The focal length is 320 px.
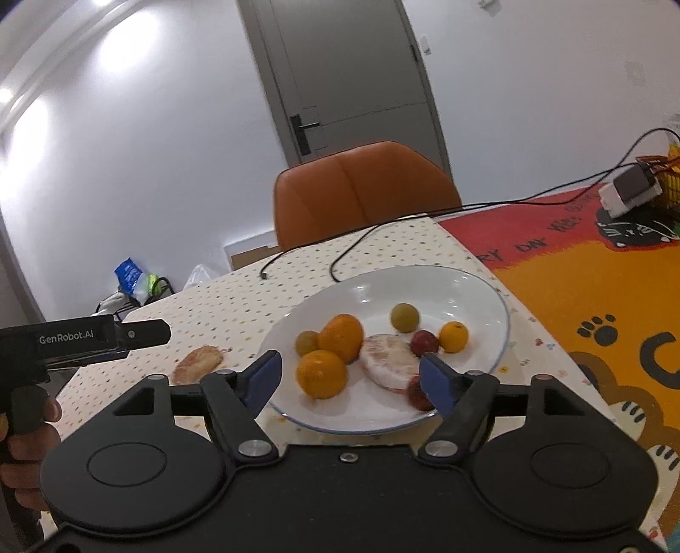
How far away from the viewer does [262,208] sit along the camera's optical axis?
68.72 inches

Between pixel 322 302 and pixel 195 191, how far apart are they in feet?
5.53

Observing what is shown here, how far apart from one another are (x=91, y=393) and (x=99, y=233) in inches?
76.61

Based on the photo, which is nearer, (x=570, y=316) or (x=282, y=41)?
(x=570, y=316)

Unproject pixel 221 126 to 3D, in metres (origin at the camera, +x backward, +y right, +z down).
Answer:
(-1.528, -0.716, -0.867)

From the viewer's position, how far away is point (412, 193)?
775mm

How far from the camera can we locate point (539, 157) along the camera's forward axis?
86.8 cm

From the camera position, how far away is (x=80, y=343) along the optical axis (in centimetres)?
13.3

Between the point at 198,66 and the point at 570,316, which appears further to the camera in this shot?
the point at 198,66

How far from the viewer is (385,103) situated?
154.8cm

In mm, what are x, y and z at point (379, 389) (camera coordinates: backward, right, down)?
(-235, 23, 84)

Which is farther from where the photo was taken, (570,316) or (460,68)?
(460,68)

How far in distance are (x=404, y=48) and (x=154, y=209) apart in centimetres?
176.0

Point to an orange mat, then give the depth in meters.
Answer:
(595, 298), 0.247 meters

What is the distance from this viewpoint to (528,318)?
0.25 m

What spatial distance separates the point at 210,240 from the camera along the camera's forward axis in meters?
1.79

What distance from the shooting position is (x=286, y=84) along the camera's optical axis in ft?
4.81

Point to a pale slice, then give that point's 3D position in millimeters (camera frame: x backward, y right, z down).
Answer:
(393, 360), at (-235, 34, 60)

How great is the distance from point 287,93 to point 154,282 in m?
1.37

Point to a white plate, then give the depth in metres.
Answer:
[489,294], 0.248 metres
